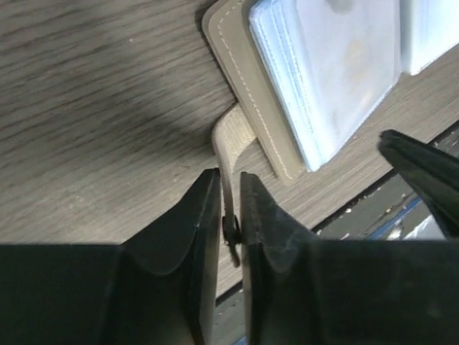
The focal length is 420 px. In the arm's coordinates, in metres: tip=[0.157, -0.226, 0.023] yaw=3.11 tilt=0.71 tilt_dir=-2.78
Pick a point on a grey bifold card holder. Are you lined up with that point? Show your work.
Grey bifold card holder: at (225, 22)
Where the gripper would land if lowered straight down: (205, 159)
Offset right in the image ≈ 0.006 m
Offset up in the image ≈ 0.054 m
Image right, in the arm's axes = (cos(yaw), sin(yaw)) = (cos(3.11), sin(3.11)) = (-1.000, 0.032)
Image up, in the arm's axes = (-sin(yaw), cos(yaw)) = (-0.032, -1.000)
Move = offset right · image right + offset up · image up = 0.006 · (-1.000, 0.032) + 0.054 · (-0.032, -1.000) = (-0.008, -0.054) m
Target = tip + move = (0.157, -0.226) + (-0.008, -0.054) = (0.149, -0.280) m
Distance to move = √((-0.008)² + (-0.054)²) = 0.055 m
Lined up (within 0.02 m)? 0.055 ≥ 0.02, so no
